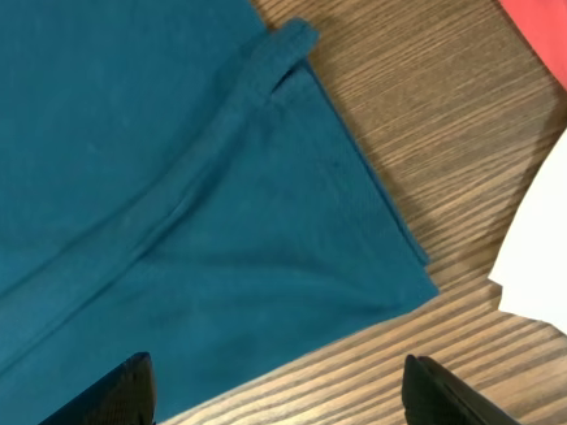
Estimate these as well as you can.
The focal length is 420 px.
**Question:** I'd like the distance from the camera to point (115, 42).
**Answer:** I'd say 25.9cm.

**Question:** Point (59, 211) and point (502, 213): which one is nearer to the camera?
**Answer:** point (502, 213)

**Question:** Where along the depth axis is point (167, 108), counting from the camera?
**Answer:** Maybe 25.8cm.

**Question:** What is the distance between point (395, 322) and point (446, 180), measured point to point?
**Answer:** It's about 8.8cm.

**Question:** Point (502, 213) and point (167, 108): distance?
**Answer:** approx 20.3cm

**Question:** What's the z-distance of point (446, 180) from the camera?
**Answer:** It's roughly 23.3cm from the lens.

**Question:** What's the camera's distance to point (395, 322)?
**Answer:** About 24.6cm from the camera.

